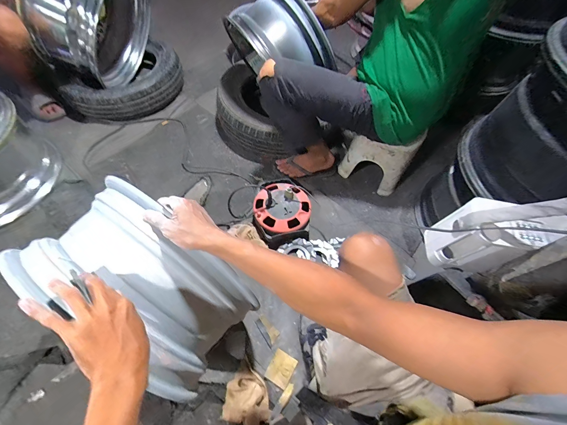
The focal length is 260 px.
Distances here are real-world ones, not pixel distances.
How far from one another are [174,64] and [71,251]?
1.00 metres

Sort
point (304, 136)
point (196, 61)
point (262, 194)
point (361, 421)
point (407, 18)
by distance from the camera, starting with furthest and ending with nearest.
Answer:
point (196, 61) > point (262, 194) > point (304, 136) > point (407, 18) > point (361, 421)

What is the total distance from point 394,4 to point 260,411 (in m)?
1.05

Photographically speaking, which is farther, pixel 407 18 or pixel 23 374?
pixel 23 374

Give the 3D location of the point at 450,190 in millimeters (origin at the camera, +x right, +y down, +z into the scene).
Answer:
(507, -65, 777)

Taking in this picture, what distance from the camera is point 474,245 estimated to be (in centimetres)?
51.1

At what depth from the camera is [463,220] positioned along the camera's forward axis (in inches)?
19.49

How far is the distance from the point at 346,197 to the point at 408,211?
0.767 ft

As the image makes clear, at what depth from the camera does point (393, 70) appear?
26.26 inches

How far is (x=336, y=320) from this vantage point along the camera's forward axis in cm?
36.0

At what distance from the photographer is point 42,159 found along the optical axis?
968mm

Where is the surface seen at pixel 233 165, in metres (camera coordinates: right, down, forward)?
(-0.201, -0.188, 1.036)

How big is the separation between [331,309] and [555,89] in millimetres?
571

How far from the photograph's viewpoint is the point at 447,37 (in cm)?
53.9

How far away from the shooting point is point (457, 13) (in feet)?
1.61

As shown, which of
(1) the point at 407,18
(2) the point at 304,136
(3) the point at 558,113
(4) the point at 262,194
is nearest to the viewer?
(3) the point at 558,113

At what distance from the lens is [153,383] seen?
39.3cm

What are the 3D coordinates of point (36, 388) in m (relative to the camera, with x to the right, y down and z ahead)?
(-0.636, 0.453, 0.660)

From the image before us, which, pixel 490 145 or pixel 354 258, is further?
pixel 490 145

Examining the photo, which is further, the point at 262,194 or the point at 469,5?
the point at 262,194

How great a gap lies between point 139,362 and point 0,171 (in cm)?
99.9

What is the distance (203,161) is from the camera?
1048mm

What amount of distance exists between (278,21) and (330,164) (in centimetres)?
47.7
